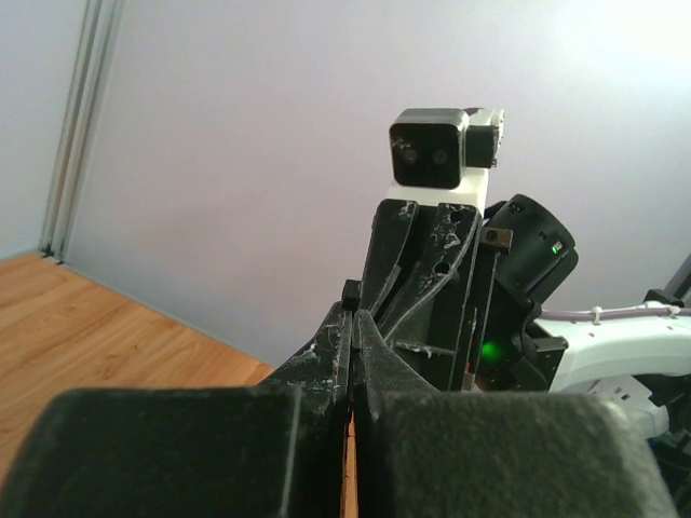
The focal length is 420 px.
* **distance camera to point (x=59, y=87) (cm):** 67.0
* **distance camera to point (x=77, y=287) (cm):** 69.6
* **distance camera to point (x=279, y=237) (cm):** 73.4
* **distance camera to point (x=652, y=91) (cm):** 59.0
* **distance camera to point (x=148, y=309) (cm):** 72.6
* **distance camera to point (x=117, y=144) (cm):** 73.1
